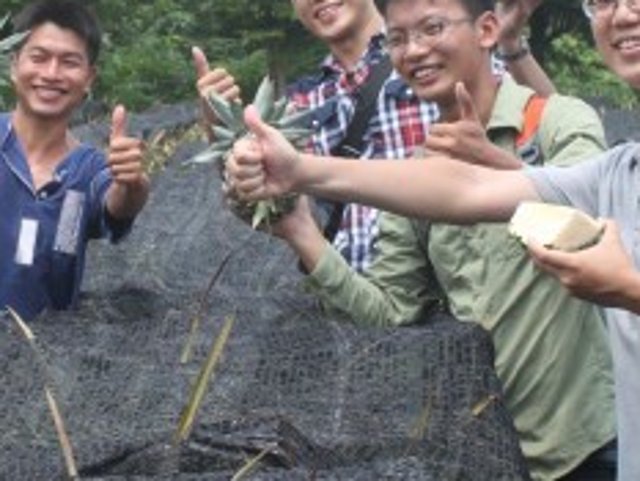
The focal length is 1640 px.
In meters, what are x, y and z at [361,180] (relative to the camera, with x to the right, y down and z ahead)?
(0.08, -0.12, 3.21)

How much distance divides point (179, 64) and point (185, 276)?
14973mm

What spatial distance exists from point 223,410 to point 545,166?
81 centimetres

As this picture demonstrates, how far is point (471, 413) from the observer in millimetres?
3216

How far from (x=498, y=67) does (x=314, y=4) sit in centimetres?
63

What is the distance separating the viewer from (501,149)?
131 inches

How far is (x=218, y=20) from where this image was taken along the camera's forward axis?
2081 centimetres

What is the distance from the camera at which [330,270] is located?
358cm

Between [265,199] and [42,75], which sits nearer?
[265,199]

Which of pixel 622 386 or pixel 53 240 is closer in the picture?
pixel 622 386

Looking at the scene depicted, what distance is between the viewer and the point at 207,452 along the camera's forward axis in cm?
294

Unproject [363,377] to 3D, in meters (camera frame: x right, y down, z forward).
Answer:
(0.09, 0.28, 3.34)

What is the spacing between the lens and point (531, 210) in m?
2.71

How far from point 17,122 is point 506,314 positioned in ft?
4.45

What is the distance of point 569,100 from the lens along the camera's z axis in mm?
3611

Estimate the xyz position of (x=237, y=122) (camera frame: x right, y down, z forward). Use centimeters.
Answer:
(-18, -26, 354)

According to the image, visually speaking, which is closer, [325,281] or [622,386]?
[622,386]

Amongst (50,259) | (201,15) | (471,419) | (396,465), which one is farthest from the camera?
(201,15)

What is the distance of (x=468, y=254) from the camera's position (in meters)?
3.59

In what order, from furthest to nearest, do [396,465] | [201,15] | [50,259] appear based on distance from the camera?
1. [201,15]
2. [50,259]
3. [396,465]

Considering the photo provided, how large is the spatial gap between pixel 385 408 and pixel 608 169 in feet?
2.21

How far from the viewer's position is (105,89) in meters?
20.7

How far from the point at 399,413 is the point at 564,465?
402mm
